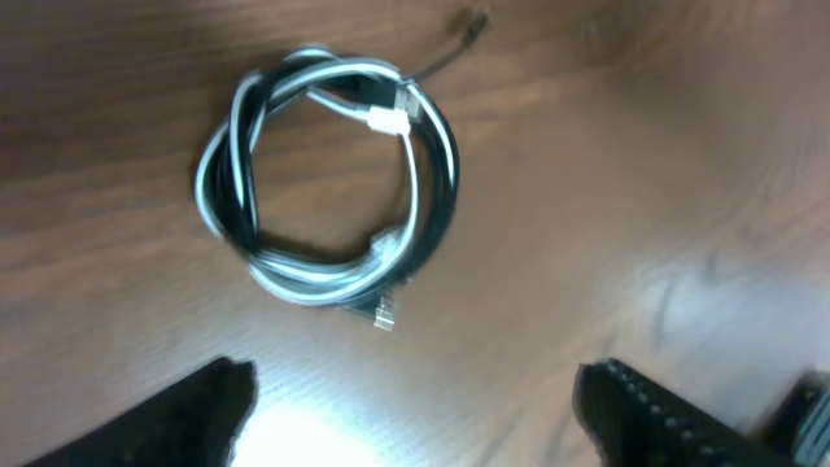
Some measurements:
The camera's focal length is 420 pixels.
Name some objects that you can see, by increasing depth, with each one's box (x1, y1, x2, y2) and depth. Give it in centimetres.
- black object: [206, 57, 459, 318]; 19.4 cm
- coiled cable: [195, 45, 459, 329]; 22.5 cm

